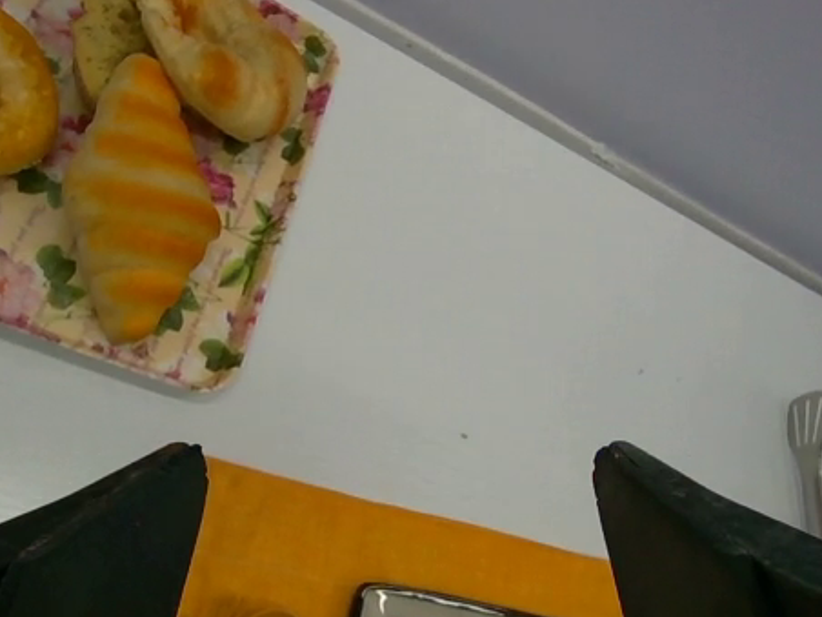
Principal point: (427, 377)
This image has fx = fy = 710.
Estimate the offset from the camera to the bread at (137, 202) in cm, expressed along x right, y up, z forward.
(-14.5, 8.7, 35.4)
